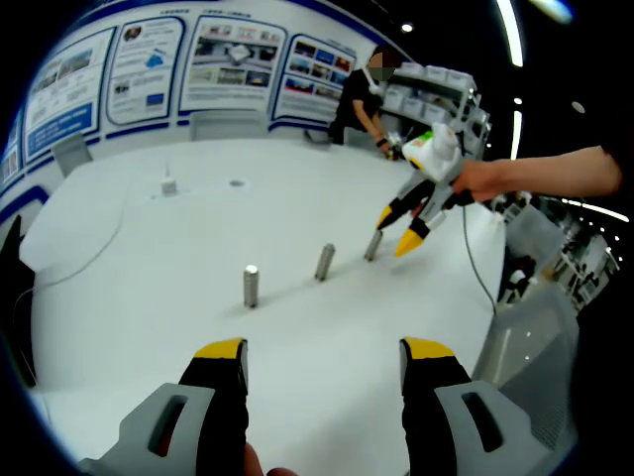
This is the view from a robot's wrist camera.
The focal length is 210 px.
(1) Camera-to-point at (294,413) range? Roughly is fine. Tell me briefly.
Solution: Looks like 14 cm.
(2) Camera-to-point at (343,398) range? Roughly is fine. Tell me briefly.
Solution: Looks like 16 cm.
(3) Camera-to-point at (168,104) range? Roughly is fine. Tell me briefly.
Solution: Looks like 121 cm.
